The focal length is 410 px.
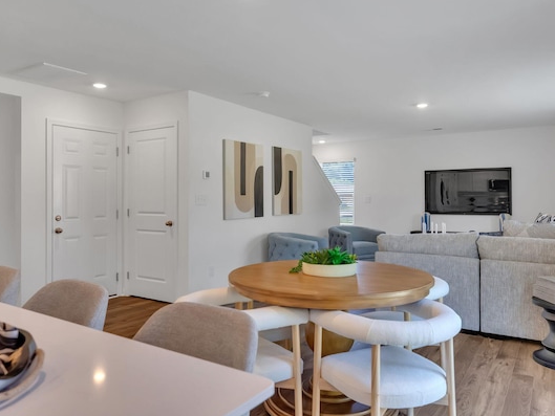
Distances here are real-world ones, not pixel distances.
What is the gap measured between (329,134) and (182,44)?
15.3ft

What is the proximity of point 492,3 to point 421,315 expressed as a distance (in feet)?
6.36

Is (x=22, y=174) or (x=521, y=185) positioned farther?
(x=521, y=185)

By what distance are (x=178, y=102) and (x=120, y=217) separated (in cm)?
157

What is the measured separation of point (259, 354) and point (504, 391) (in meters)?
1.61

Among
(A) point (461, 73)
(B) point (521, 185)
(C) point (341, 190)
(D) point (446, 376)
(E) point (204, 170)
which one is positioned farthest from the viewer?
(C) point (341, 190)

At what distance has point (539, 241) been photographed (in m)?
3.28

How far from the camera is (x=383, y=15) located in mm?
2665

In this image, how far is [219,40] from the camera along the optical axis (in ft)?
10.1

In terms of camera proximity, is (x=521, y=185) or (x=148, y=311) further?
(x=521, y=185)

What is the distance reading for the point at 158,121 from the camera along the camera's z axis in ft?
15.3

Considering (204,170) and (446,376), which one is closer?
(446,376)

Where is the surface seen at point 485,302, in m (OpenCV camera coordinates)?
(1.70, 0.77, 3.41)

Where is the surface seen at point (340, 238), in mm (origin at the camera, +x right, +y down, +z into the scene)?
(877, 423, 5780)

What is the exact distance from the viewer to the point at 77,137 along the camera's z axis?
452cm

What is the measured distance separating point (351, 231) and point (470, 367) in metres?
4.11

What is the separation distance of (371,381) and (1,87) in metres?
4.18

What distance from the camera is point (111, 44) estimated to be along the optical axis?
314 centimetres

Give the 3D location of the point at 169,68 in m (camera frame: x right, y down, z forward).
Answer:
(-0.97, -1.25, 3.71)

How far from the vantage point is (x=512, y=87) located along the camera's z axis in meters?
4.37

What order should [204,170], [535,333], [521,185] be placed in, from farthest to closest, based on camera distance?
[521,185], [204,170], [535,333]

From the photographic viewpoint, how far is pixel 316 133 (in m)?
7.34

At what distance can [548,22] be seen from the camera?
2.79 meters
